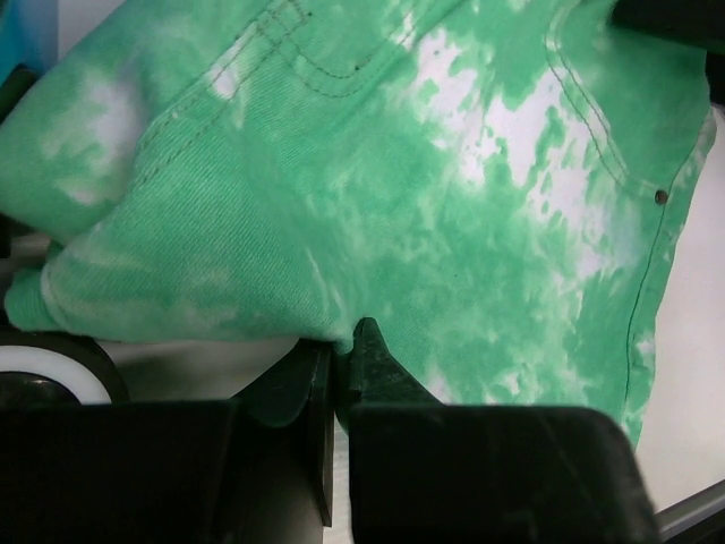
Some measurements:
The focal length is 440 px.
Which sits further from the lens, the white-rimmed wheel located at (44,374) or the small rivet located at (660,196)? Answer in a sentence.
Checking the small rivet located at (660,196) against the white-rimmed wheel located at (44,374), the farther from the camera turns out to be the small rivet.

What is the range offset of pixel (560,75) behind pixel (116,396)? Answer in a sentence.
Pixel (560,75) is farther from the camera than pixel (116,396) by 8.8 cm.

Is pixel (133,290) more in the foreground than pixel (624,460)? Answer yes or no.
no

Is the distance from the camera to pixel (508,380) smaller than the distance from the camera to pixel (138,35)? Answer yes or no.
no

